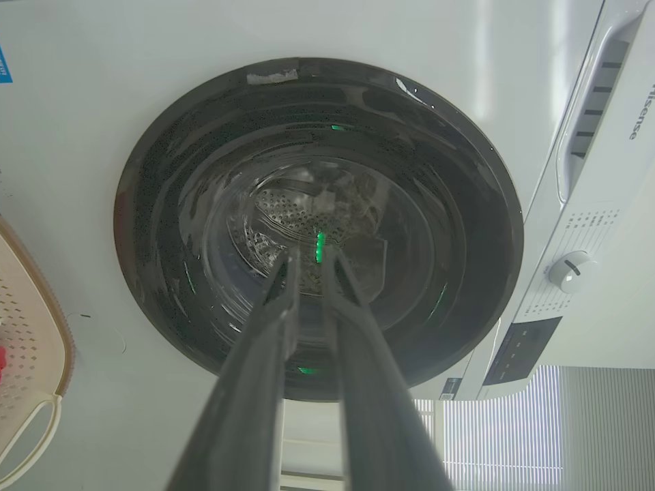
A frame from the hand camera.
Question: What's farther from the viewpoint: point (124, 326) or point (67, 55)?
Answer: point (124, 326)

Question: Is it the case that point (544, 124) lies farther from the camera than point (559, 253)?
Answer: No.

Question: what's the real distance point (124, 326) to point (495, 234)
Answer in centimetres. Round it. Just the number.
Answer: 60

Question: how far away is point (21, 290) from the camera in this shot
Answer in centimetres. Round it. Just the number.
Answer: 40

